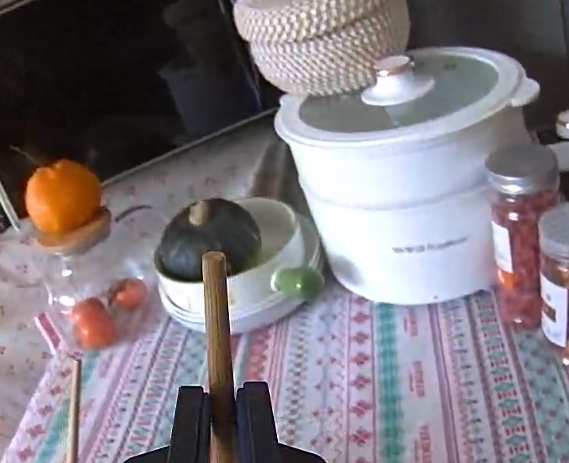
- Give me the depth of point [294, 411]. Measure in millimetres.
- 486 millimetres
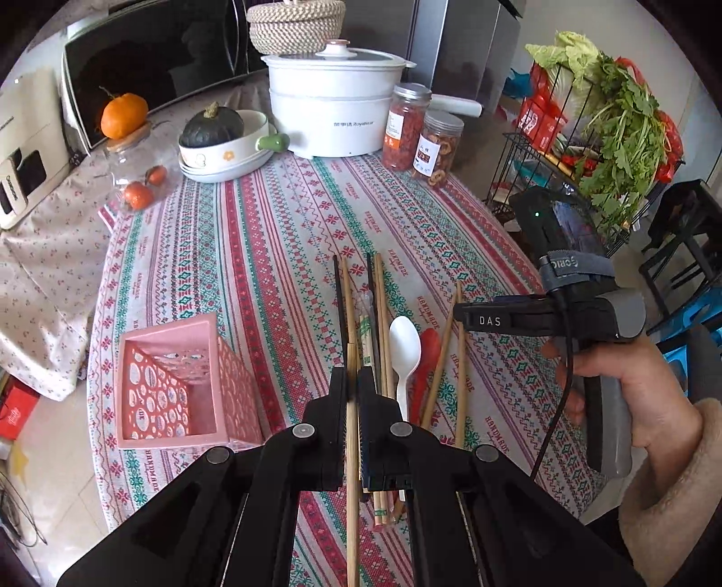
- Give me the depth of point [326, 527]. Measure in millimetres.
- 167 millimetres
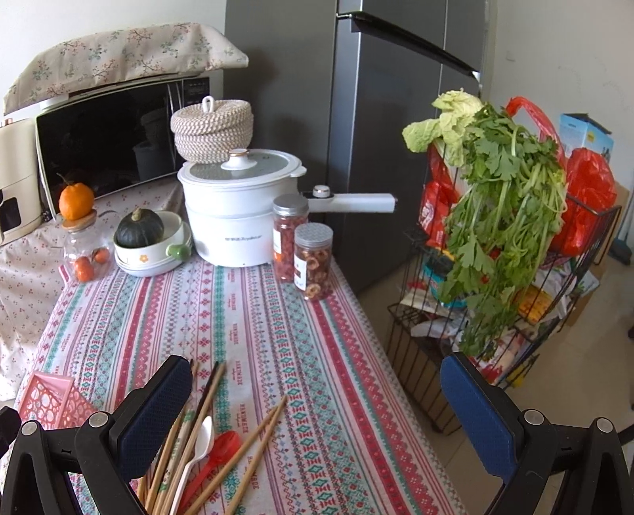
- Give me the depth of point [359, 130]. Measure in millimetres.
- 607 millimetres
